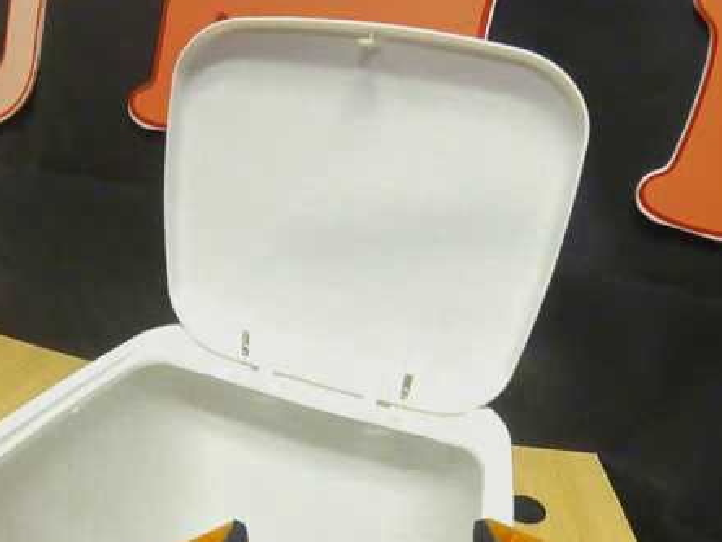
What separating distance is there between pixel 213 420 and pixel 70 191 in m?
0.412

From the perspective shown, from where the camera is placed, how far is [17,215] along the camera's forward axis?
570mm

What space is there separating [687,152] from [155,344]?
1.538ft

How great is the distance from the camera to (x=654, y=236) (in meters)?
0.451

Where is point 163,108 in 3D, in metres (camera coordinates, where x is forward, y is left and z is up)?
(0.466, 0.194, 0.186)

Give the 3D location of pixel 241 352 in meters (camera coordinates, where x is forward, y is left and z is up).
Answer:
(0.274, 0.065, -0.050)

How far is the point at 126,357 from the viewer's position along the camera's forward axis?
249 mm

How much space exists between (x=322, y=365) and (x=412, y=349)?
49mm

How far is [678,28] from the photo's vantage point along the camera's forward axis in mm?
350

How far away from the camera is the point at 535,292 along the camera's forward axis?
212 mm

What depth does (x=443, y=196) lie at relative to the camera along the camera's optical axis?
212 mm

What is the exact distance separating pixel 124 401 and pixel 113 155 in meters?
0.368

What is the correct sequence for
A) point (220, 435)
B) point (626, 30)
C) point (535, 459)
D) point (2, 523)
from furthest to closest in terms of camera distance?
point (535, 459), point (626, 30), point (220, 435), point (2, 523)

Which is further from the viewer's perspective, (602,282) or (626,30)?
(602,282)

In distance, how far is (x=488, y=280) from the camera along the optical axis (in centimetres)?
21.8

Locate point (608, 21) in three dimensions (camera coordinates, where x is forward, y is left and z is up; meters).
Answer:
(0.366, -0.213, 0.250)

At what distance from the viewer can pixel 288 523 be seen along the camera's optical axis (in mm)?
288

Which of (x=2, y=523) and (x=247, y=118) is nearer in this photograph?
(x=2, y=523)

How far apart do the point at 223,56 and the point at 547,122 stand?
145 mm

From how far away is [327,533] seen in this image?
0.922ft

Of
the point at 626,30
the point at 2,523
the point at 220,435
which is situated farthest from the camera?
the point at 626,30

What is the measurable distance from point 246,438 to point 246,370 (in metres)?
0.051
